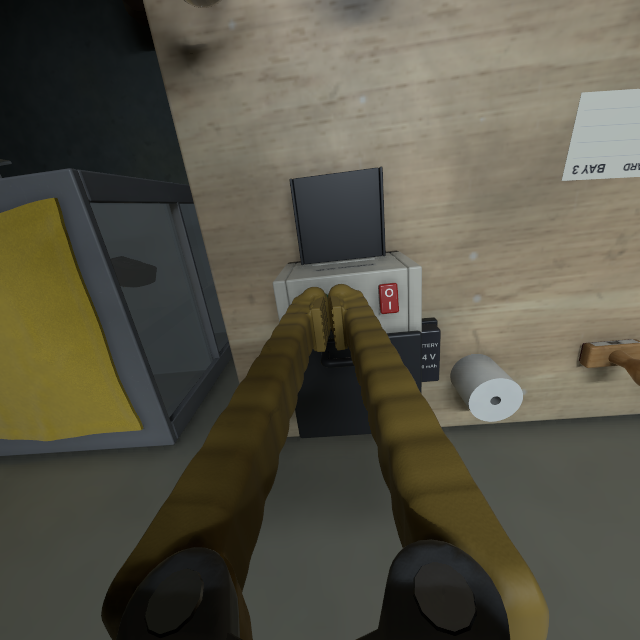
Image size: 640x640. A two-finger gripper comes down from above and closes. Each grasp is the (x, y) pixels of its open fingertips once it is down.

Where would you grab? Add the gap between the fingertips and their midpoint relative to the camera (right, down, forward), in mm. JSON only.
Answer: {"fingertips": [[454, 403], [512, 365]], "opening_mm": 82, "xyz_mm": [203, 81, 368]}

